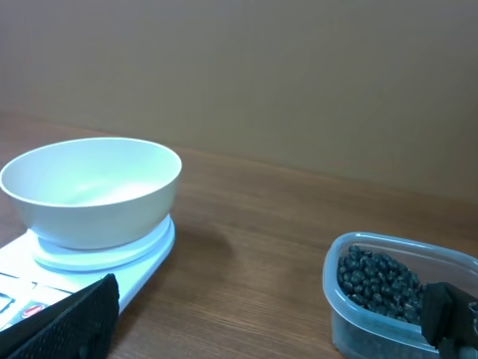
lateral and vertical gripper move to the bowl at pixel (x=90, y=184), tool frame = left: 9.1 inches, down: 4.0 inches
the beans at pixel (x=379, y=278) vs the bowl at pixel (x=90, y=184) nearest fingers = beans
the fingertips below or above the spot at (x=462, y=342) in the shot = above
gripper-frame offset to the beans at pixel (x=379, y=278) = right: 3.5 inches, down: 4.8 inches, forward: 5.8 inches
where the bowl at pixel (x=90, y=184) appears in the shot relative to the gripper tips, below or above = above
